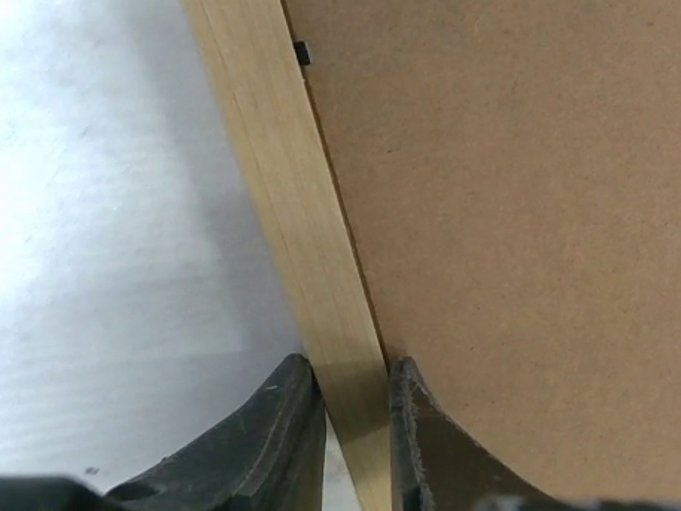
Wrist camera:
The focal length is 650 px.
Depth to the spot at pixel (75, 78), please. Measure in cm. Along the camera's viewing axis, the spot at pixel (75, 78) is 12.1 cm out.
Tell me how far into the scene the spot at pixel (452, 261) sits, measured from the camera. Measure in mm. The z-distance from the camera to the spot at pixel (452, 261) is 149 mm.
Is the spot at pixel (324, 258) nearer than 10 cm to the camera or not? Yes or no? no
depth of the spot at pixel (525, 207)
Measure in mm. The camera sees the spot at pixel (525, 207) at a depth of 147 mm.
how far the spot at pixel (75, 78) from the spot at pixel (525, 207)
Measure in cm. A straight line from the spot at pixel (75, 78) to the spot at pixel (525, 207) would be 9.7 cm long.
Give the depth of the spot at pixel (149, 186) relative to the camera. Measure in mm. The range from the camera to the spot at pixel (149, 186) is 130 mm.
